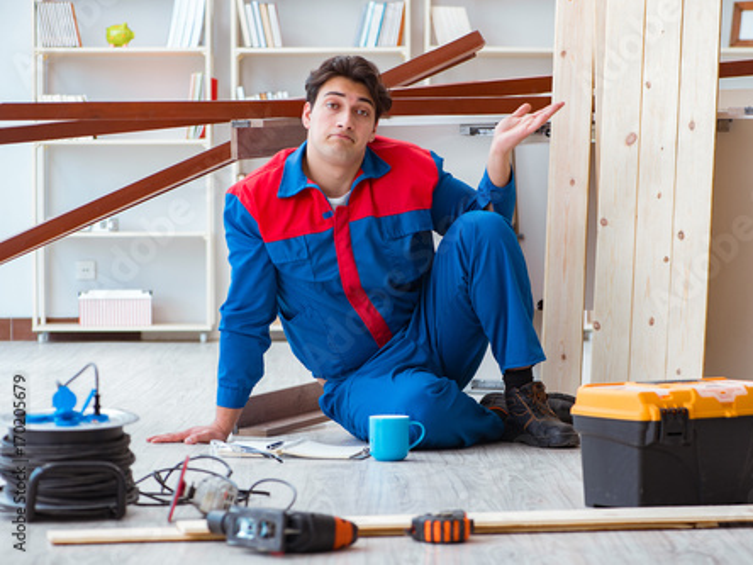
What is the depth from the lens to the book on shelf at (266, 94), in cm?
589.1
